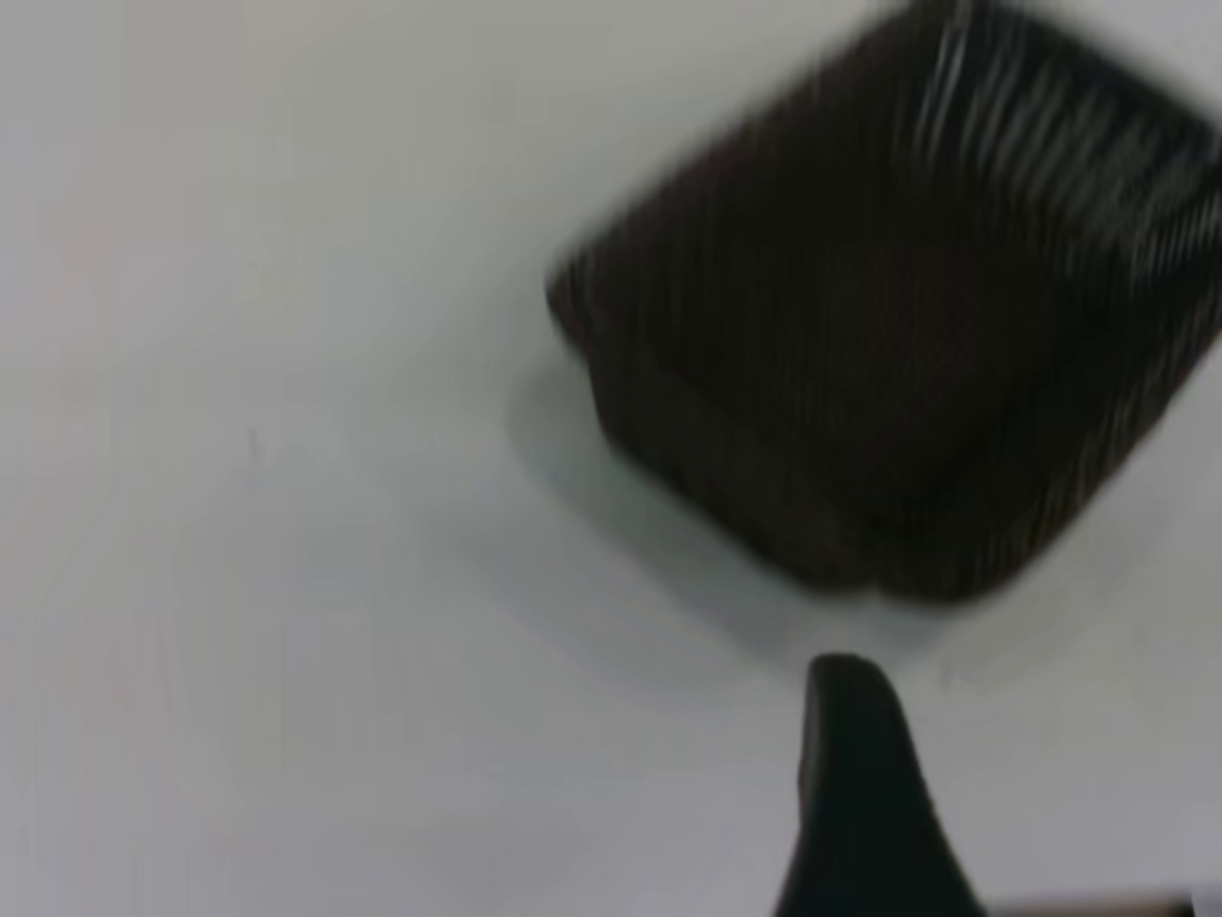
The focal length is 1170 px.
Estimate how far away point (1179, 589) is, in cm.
49.7
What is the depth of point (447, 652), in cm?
44.9
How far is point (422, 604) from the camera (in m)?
0.457
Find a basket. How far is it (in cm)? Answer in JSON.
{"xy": [898, 325], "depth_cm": 53.4}
